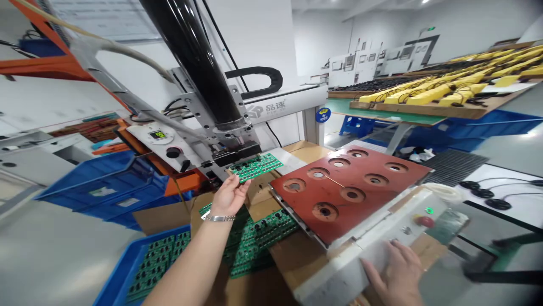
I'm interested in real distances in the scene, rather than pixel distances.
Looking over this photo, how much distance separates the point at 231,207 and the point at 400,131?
4.071 feet

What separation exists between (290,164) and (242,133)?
1.078ft

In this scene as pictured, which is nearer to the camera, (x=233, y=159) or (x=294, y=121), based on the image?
(x=233, y=159)

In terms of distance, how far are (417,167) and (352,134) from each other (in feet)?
6.79

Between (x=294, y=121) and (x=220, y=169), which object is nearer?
(x=220, y=169)

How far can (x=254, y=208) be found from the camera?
0.41 metres

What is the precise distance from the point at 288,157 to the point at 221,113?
0.40m

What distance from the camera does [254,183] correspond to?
50.6 centimetres

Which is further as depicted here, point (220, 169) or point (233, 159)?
point (220, 169)

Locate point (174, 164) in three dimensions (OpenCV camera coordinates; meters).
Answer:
(-0.292, 0.039, 0.386)

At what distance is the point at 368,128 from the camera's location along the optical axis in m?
2.01

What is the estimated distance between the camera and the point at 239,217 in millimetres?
481

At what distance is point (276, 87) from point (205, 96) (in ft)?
1.01

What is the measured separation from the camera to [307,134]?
0.70 meters

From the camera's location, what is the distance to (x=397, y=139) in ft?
3.31

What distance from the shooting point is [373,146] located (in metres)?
1.46

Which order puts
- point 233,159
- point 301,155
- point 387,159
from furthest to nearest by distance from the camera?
1. point 301,155
2. point 387,159
3. point 233,159

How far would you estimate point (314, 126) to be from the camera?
2.031ft

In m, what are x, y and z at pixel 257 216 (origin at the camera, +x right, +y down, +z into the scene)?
(-0.047, 0.242, 0.386)

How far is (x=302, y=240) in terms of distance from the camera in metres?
0.31

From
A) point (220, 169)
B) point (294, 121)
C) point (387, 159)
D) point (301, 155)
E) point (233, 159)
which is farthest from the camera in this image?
point (294, 121)

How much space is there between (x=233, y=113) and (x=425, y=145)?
2198 mm

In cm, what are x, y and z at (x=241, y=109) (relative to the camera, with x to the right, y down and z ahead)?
(-7.3, -13.5, 30.2)
